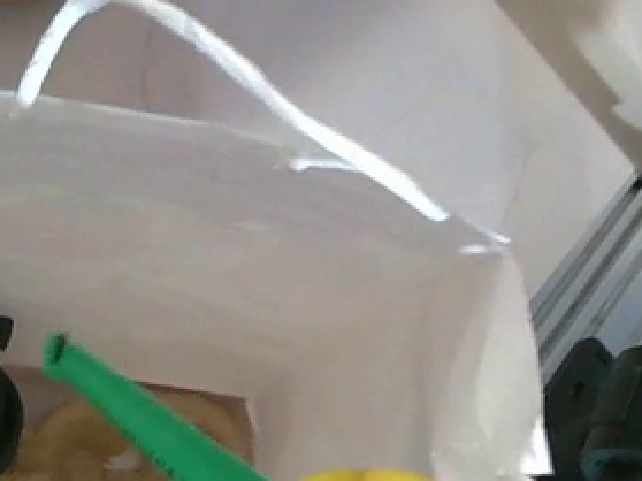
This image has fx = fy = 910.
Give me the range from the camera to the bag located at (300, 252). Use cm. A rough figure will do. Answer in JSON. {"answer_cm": 30}
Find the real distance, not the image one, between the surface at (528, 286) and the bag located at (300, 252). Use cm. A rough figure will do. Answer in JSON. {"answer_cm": 35}
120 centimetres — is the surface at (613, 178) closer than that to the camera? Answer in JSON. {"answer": true}
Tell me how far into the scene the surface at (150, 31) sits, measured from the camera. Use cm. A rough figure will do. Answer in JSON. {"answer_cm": 55}
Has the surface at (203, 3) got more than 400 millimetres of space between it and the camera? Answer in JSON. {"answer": true}
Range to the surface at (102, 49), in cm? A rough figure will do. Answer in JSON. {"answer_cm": 53}
